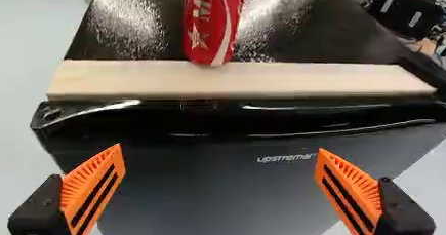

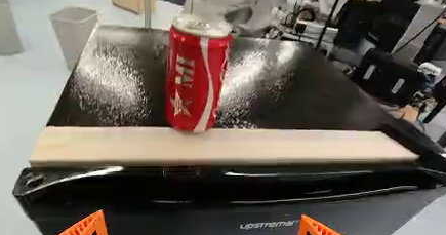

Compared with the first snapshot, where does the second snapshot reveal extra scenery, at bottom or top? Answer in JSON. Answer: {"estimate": "top"}
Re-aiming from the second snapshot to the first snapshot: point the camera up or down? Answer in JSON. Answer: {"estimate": "down"}
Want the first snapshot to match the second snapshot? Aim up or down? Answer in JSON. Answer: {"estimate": "up"}
